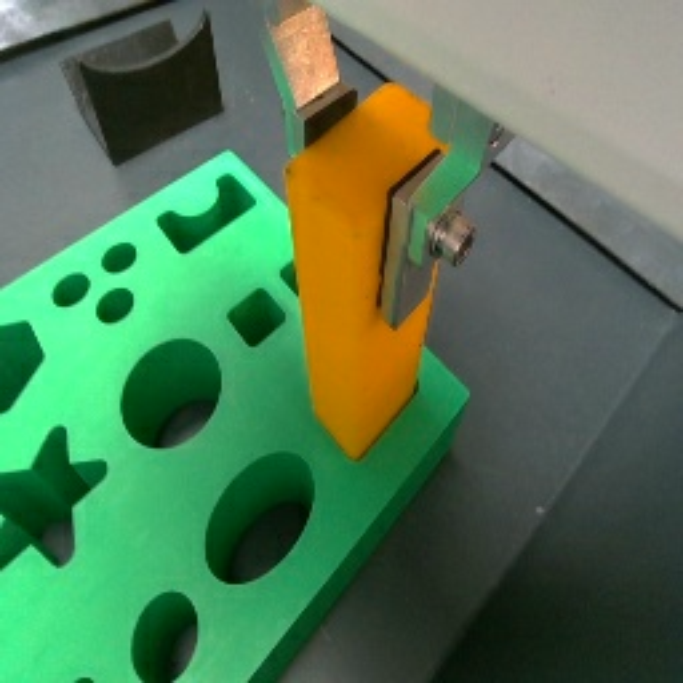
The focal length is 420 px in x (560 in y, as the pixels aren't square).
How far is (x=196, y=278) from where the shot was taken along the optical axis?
26.1cm

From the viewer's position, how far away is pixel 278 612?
0.570ft

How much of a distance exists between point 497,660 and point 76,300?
0.284m

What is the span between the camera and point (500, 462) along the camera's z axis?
25.9cm

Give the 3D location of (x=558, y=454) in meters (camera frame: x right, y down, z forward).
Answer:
(0.142, 0.052, 0.262)

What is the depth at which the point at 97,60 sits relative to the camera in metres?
0.425

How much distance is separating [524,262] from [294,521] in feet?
0.788

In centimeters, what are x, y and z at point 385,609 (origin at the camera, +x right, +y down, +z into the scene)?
(2.7, 10.5, 21.9)

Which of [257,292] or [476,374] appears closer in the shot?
[257,292]

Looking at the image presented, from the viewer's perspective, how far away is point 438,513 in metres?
0.244

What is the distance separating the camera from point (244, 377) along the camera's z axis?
0.227m

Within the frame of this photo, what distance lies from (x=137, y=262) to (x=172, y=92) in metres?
0.194

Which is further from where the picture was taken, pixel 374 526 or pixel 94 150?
pixel 94 150

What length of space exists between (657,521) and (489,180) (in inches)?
11.13

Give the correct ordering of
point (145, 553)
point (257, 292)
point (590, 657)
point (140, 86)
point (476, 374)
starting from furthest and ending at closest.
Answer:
point (140, 86), point (476, 374), point (257, 292), point (145, 553), point (590, 657)

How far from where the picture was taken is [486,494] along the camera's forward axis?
249mm

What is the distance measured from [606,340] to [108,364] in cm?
33.4

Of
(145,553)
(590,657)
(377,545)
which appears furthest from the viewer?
(377,545)

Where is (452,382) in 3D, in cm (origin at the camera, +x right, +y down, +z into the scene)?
(6.5, 1.6, 22.8)

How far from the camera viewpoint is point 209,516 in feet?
0.629

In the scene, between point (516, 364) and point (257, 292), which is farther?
point (516, 364)

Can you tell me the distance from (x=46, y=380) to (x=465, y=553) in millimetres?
241

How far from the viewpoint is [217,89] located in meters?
0.424
